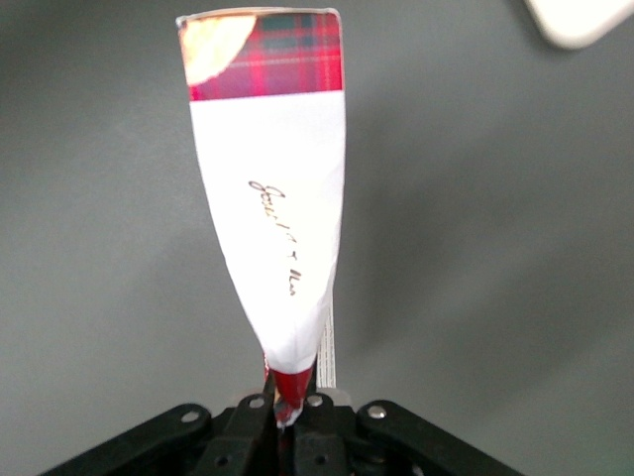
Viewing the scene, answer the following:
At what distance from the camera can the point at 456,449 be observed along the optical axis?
0.092m

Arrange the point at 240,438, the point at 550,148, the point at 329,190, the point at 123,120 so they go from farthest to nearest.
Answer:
1. the point at 550,148
2. the point at 123,120
3. the point at 329,190
4. the point at 240,438

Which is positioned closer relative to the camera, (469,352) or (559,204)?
(559,204)

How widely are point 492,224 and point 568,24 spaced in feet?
0.598

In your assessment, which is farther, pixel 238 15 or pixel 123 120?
pixel 123 120

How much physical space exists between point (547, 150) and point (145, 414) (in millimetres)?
474

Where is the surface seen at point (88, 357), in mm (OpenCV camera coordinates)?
(-227, 112, 375)

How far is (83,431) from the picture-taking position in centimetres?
39.3

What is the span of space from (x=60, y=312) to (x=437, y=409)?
39.4 centimetres

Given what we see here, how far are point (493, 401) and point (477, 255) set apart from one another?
16.9 cm

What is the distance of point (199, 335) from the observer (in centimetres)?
37.8

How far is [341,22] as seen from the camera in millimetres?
322

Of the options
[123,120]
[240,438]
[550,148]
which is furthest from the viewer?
[550,148]

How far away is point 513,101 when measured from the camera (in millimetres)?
346

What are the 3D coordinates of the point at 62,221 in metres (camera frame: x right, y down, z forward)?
(-0.232, -0.019, 0.344)

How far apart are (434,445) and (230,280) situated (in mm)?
296

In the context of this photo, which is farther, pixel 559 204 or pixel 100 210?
pixel 559 204

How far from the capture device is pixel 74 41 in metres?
0.313

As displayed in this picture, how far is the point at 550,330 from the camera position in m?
0.402

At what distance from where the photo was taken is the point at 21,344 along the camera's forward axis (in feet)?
1.205

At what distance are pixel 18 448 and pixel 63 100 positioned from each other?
34.9 centimetres

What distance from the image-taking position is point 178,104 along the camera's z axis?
1.077 feet

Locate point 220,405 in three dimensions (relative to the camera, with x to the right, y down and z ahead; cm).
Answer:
(-10.3, 16.8, 39.6)
